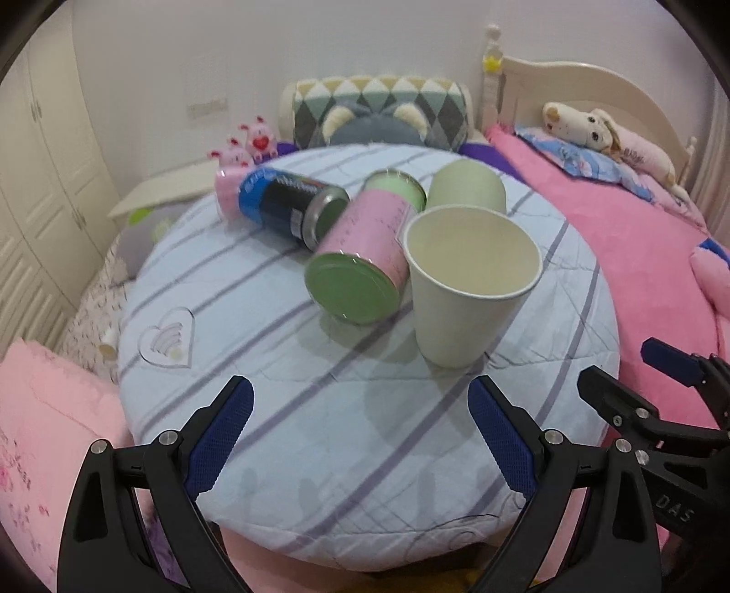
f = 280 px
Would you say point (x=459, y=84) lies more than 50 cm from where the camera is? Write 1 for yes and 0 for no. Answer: 1
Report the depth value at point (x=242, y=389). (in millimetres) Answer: The camera is 100 mm from point (x=242, y=389).
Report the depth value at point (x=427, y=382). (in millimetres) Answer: Depth: 173 mm.
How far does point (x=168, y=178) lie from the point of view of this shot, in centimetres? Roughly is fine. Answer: It's roughly 116 cm from the lens.
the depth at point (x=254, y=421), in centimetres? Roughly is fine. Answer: Estimated at 16 cm.
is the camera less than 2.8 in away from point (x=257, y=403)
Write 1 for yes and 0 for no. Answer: 0
